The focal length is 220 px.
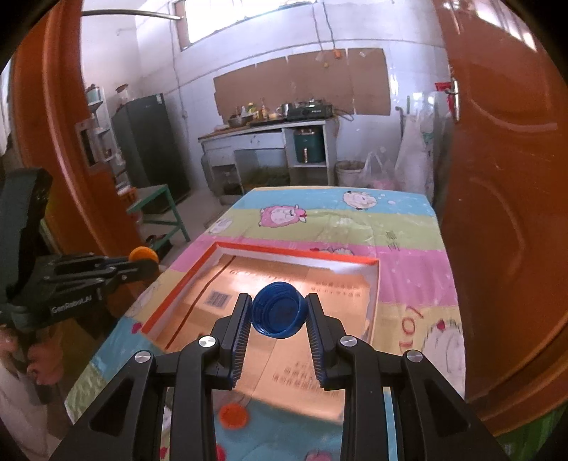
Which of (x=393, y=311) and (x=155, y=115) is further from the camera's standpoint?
(x=155, y=115)

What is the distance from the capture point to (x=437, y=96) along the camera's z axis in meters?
1.169

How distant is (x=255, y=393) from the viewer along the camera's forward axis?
8.06 inches

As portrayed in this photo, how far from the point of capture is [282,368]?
0.226 m

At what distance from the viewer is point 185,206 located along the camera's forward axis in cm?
244.6

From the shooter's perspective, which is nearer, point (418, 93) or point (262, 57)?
point (418, 93)

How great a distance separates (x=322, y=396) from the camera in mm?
190

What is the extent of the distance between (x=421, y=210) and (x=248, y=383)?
502mm

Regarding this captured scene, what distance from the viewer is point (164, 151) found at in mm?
2293

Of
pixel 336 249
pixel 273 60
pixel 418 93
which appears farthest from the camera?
pixel 273 60

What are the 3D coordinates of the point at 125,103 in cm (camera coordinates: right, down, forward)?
(-167.8, -151.3, 156.9)

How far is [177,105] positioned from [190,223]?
1.648 m

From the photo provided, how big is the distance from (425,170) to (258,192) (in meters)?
1.069

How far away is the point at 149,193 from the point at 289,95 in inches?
60.10

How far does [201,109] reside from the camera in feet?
7.025

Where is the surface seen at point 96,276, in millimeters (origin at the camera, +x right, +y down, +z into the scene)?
(-138, 26, 120)

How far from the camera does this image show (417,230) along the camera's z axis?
1.273 feet

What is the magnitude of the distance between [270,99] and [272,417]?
2.309m

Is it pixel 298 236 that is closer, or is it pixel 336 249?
pixel 336 249

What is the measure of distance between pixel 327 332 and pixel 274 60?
2.317m

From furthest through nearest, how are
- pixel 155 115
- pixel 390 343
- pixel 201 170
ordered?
pixel 201 170
pixel 155 115
pixel 390 343

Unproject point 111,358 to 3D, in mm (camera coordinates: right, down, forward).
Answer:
(-283, 194, 247)

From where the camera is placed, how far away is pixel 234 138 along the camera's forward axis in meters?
1.703
